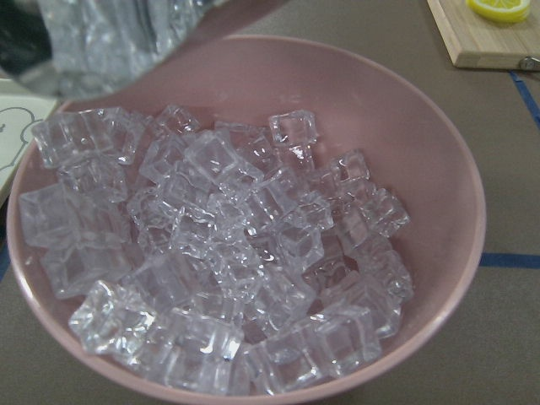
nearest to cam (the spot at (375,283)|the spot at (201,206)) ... The spot at (375,283)
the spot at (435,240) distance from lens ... 190 mm
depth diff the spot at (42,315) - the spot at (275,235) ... -76 mm
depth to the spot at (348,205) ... 215 mm
